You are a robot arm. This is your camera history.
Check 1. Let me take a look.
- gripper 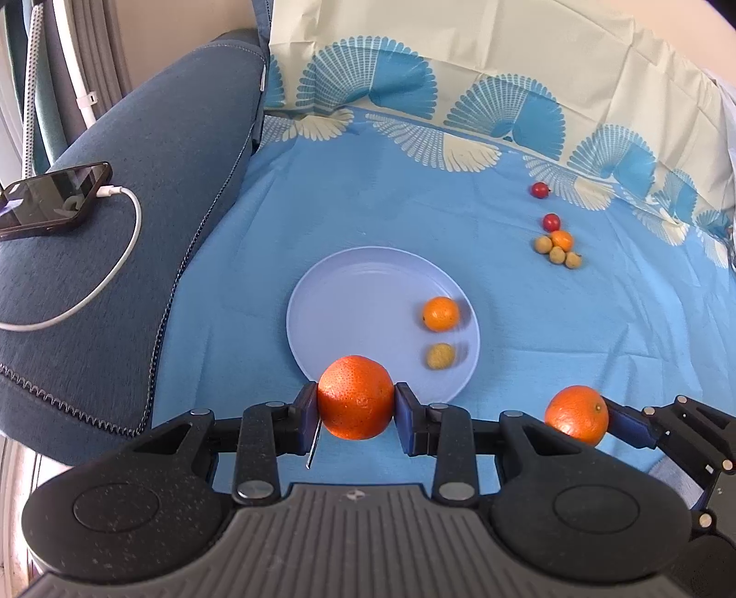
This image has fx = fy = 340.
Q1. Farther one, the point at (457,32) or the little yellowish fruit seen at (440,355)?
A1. point at (457,32)

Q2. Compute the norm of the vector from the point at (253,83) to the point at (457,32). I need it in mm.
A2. 360

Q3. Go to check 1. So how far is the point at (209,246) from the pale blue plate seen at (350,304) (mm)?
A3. 169

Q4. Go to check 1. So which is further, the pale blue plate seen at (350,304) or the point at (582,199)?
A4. point at (582,199)

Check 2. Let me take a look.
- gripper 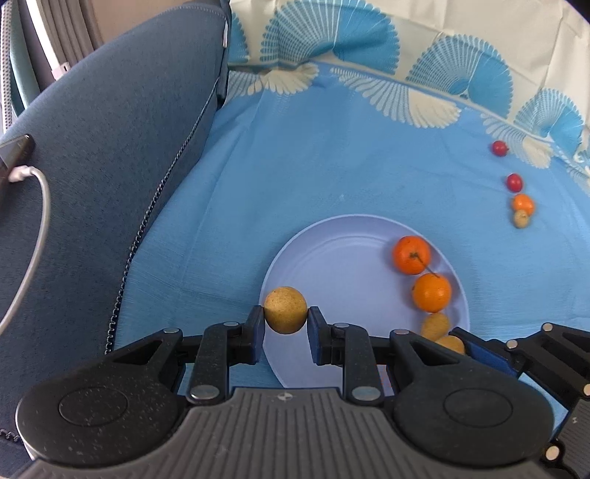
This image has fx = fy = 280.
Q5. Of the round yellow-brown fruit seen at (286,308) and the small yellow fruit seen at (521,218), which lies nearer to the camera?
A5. round yellow-brown fruit

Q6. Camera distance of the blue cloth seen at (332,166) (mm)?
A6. 321

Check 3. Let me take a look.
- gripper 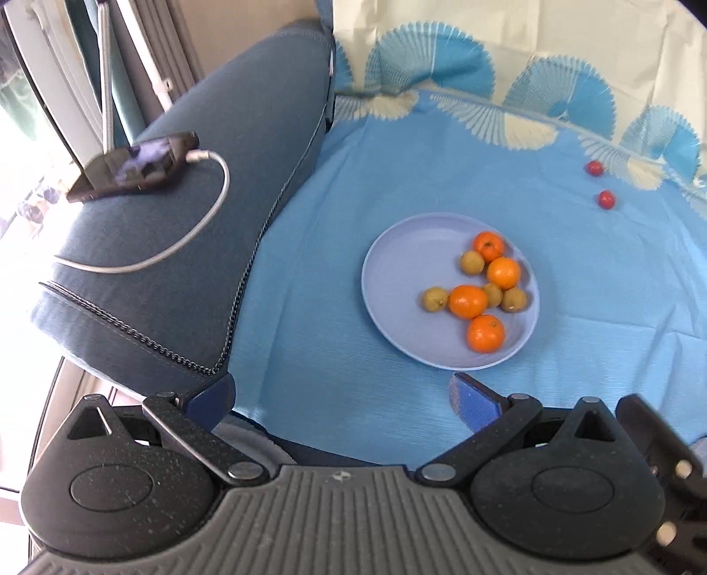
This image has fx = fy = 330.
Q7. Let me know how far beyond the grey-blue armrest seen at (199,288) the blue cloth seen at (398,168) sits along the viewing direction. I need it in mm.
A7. 190

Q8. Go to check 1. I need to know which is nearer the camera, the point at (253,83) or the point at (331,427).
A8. point at (331,427)

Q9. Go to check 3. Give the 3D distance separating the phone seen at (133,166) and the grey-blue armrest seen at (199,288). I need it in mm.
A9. 142

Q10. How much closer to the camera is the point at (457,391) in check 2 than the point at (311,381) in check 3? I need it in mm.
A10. 251

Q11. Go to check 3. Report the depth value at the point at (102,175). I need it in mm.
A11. 251

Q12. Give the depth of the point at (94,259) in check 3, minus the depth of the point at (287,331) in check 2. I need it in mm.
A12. 63

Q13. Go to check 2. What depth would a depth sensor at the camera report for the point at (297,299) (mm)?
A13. 148

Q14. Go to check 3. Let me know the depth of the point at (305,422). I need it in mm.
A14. 283

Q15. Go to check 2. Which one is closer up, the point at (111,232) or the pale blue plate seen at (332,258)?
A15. point at (111,232)

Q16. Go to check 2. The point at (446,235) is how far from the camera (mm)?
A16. 281

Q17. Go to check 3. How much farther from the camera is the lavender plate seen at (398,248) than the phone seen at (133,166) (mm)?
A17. 114

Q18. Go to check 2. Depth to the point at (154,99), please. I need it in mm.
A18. 229

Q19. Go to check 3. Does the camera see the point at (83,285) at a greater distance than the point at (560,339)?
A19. No

